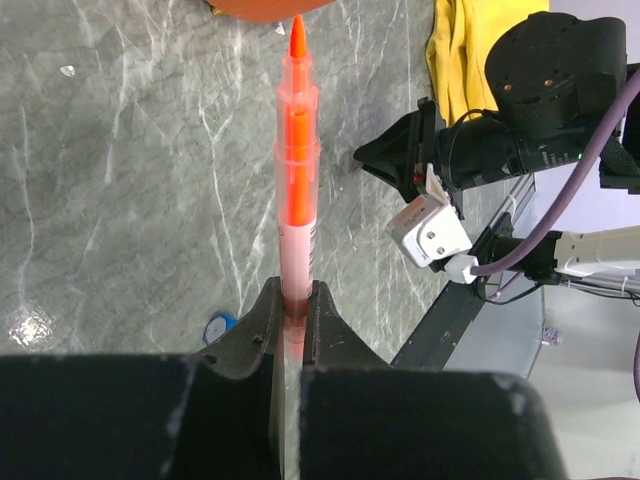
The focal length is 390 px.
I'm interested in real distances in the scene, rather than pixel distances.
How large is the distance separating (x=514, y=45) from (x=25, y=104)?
288mm

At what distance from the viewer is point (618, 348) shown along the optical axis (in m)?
1.120

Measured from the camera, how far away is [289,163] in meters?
0.081

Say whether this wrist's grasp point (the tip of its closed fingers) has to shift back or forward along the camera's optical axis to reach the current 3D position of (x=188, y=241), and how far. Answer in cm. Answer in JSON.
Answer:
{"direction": "forward", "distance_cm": 14.3}

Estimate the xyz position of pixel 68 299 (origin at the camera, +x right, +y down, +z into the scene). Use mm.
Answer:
(-153, 35, 238)

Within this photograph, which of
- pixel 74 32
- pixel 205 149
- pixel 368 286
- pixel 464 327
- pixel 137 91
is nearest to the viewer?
pixel 74 32

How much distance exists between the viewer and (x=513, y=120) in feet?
0.865

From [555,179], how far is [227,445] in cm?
101.8

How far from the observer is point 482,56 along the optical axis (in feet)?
1.803

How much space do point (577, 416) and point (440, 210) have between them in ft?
4.813

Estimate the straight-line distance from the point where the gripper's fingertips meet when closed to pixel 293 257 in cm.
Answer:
4.7

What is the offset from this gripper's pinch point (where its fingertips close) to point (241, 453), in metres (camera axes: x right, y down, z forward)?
(-0.006, 0.014, -0.092)

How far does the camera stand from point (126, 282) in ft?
0.860

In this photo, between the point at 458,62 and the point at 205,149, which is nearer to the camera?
the point at 205,149

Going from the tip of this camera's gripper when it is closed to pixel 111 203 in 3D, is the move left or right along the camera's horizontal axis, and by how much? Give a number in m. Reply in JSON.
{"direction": "left", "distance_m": 0.127}

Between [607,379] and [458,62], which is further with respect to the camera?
[607,379]

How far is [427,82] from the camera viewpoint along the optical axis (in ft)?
1.703

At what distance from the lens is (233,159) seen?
0.313 metres

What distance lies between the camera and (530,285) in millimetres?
942

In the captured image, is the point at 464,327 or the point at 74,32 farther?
the point at 464,327

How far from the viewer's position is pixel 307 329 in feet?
0.320

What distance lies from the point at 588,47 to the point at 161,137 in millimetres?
267

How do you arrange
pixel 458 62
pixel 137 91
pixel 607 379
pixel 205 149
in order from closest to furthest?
pixel 137 91, pixel 205 149, pixel 458 62, pixel 607 379

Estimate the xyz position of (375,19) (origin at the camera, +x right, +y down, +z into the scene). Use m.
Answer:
(0.062, -0.245, 0.426)

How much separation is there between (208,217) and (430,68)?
14.90 inches

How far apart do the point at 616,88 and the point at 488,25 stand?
0.401 m

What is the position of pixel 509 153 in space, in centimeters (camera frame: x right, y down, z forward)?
(14.7, -6.9, 30.0)
